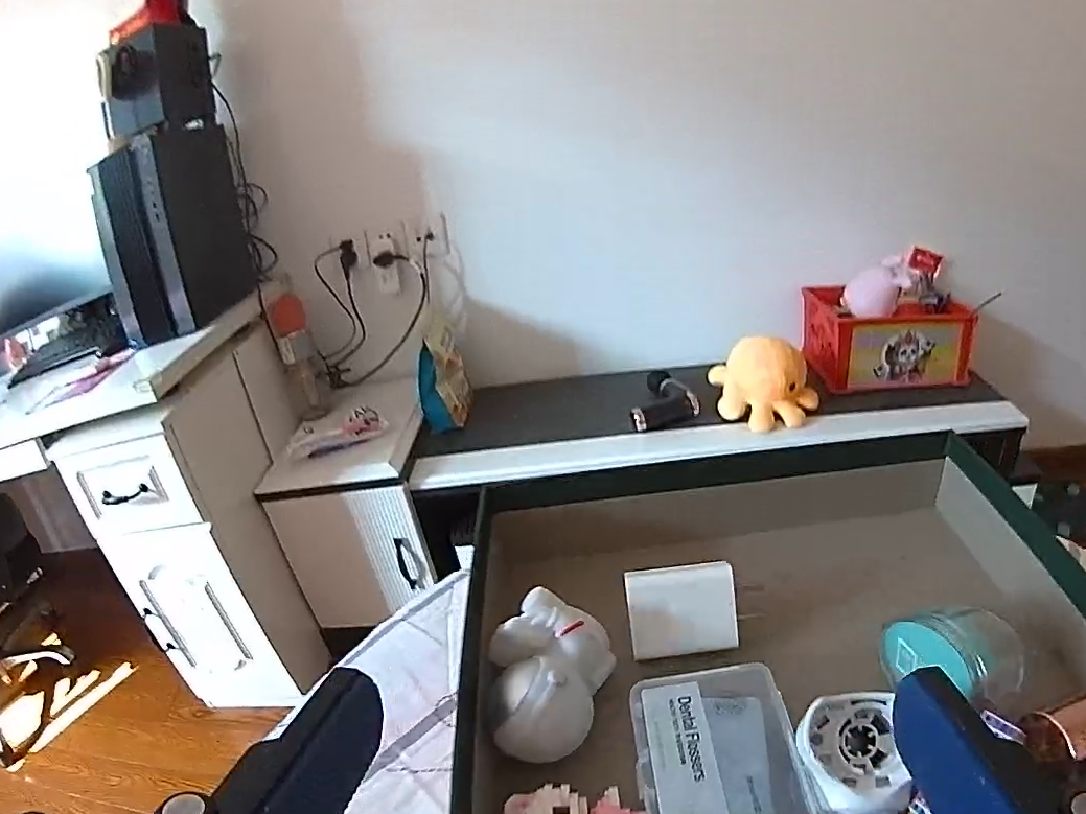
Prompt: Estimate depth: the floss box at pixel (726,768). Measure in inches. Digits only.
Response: 8.5

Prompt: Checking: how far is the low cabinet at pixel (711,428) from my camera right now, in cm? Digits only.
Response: 113.0

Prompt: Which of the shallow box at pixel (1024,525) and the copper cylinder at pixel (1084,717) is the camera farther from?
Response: shallow box

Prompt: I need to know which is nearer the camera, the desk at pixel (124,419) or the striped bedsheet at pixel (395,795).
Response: striped bedsheet

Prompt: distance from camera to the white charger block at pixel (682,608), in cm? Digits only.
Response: 29.4

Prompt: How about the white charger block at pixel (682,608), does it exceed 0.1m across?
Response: No.

